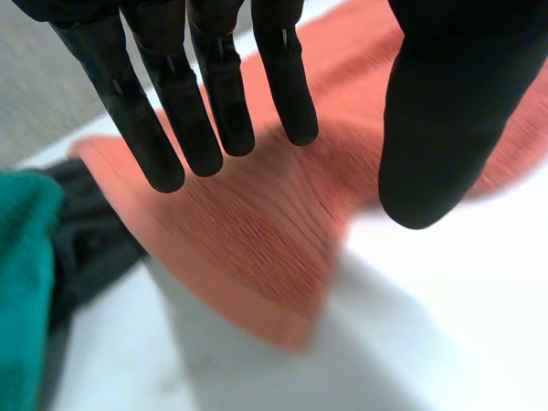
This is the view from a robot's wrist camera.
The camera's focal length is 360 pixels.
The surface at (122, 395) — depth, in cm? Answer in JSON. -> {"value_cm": 16.7}
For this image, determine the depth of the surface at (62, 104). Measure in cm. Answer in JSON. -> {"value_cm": 58.2}
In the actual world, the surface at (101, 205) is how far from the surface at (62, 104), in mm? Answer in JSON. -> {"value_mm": 422}
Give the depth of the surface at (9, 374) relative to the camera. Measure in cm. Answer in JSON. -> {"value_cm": 17.5}
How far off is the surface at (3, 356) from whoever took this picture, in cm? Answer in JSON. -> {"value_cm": 17.9}
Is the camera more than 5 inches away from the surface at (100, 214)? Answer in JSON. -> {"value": true}
